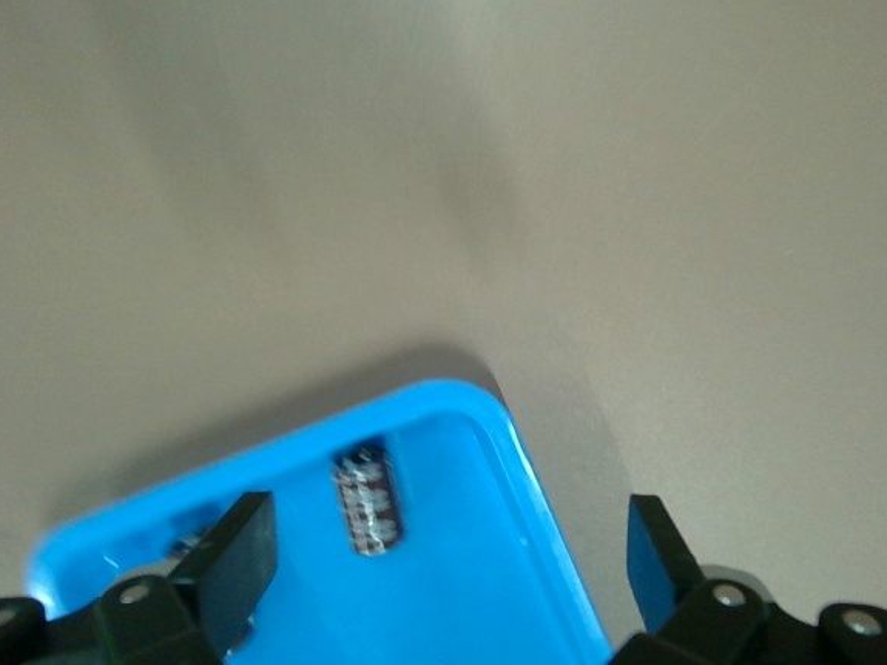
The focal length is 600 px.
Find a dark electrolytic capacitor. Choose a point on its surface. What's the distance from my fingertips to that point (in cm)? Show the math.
Where the fingertips would meet: at (451, 527), depth ≈ 16.4 cm
Dark electrolytic capacitor: at (363, 472), depth ≈ 28.3 cm
Ahead = object depth − fingertip depth = 28.3 − 16.4 = 11.9 cm
Right of the fingertips ≈ -4.9 cm
Down from the fingertips ≈ 1.9 cm
Distance = √(ahead² + right² + down²) = √(11.9² + (-4.9)² + 1.9²) = 13.0 cm
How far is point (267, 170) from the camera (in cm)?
29.4
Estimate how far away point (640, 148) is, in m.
0.291
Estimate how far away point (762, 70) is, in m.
0.286
